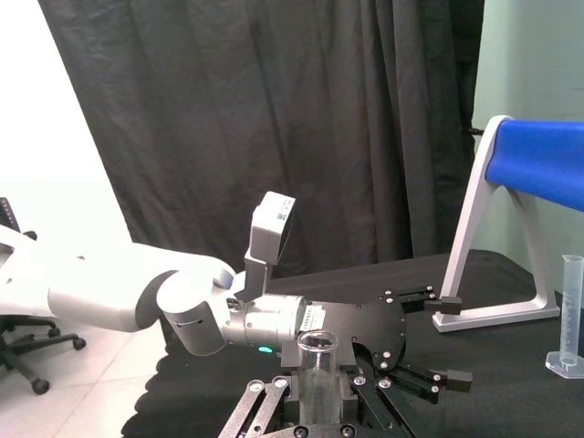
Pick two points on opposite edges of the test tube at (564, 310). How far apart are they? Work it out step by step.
Physical span ~ 13.6 cm
Opposite edges: (564, 255), (564, 377)
Span in pixels = 377 - 255 = 122 px
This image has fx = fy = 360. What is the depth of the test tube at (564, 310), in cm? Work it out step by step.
Distance from the camera = focal length * physical span / span in pixels = 360 * 13.6 / 122 = 40.1 cm
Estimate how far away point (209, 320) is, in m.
0.36
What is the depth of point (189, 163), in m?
1.22
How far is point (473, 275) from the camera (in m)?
0.62
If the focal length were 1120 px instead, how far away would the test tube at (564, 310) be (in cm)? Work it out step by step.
Distance from the camera = focal length * physical span / span in pixels = 1120 * 13.6 / 122 = 124.9 cm
